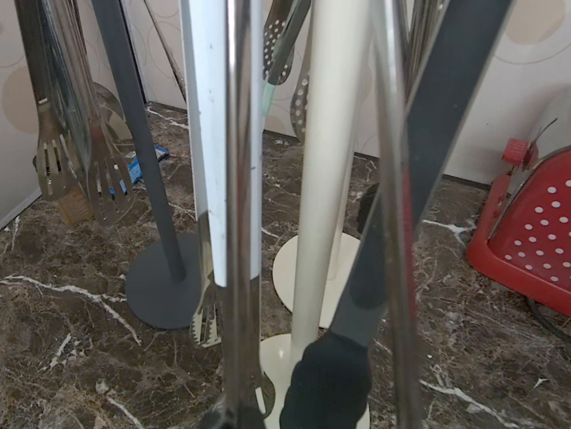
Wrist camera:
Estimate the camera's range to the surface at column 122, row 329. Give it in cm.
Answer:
Approx. 42.2 cm.
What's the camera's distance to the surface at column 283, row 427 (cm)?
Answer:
Approx. 19.2 cm.
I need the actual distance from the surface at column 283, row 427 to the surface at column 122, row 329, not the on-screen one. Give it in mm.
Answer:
Approx. 302 mm.
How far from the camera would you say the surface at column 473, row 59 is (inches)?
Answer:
Approx. 4.4 in.
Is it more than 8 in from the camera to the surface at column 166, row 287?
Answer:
Yes.
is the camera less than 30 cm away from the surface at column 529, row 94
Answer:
No.
